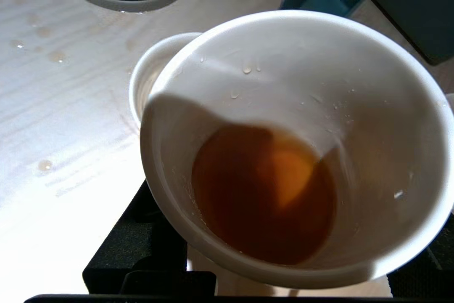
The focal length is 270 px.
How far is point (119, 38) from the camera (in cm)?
27.0
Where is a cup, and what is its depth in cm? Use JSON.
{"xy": [297, 70], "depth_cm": 8.4}
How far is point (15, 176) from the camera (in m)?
0.223
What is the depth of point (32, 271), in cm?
21.0
